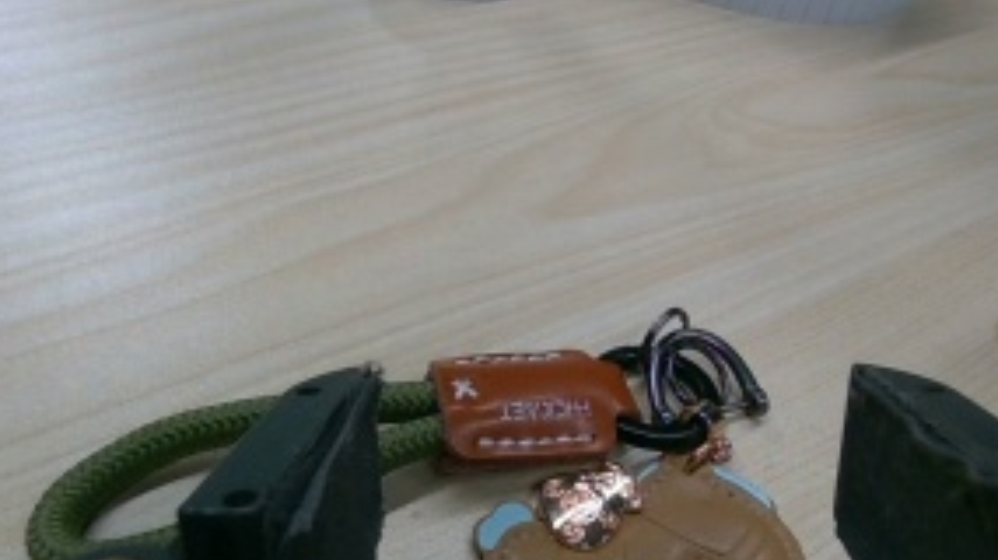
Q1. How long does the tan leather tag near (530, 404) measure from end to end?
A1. 37 millimeters

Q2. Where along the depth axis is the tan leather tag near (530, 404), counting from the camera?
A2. 139 millimeters

